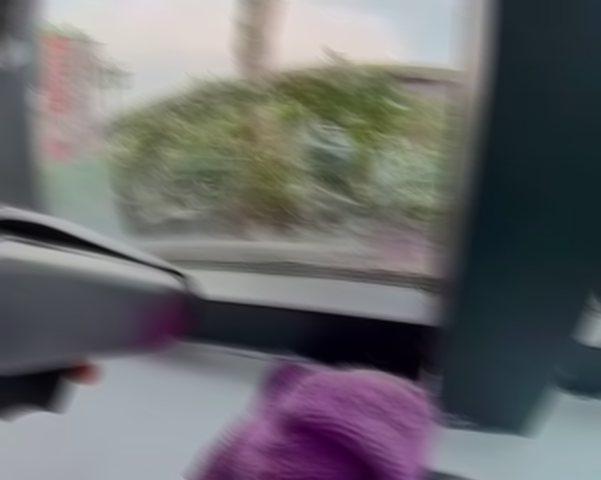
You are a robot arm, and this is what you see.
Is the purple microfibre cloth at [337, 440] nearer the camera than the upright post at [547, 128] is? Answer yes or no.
yes

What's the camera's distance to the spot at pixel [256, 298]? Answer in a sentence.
The camera is 0.224 meters from the spot at pixel [256, 298].

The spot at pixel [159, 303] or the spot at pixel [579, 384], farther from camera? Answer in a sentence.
The spot at pixel [579, 384] is farther.

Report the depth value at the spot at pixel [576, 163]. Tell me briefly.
Estimated at 0.082 meters.

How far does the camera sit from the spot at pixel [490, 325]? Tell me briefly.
Depth: 0.108 meters.

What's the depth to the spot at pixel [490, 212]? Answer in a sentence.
I'd estimate 0.101 meters.

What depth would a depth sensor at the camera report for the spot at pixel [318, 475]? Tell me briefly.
Roughly 0.060 meters.

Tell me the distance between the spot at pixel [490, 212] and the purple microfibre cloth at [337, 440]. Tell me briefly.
approx 0.107 meters

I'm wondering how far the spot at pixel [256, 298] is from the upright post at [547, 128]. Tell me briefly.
Straight line: 0.213 meters.

